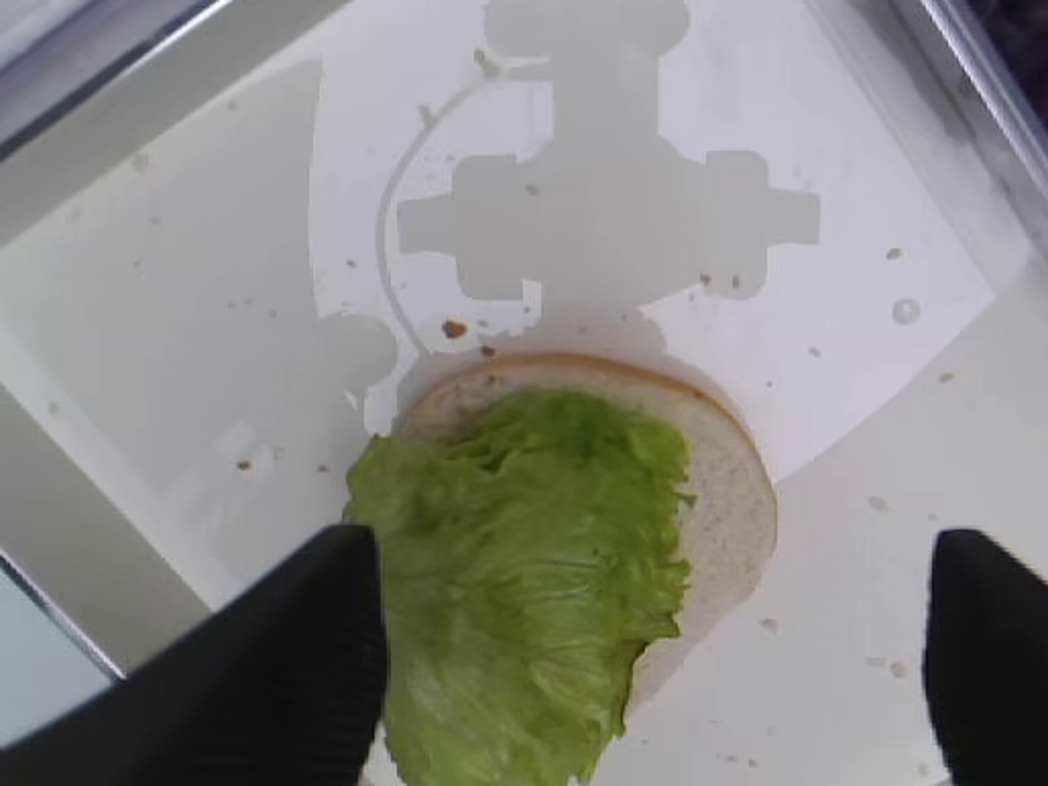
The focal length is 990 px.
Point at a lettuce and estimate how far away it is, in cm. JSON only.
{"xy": [532, 567], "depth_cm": 19.2}
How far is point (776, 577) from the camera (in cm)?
23.9
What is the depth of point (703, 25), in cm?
20.0
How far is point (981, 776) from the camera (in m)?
0.103
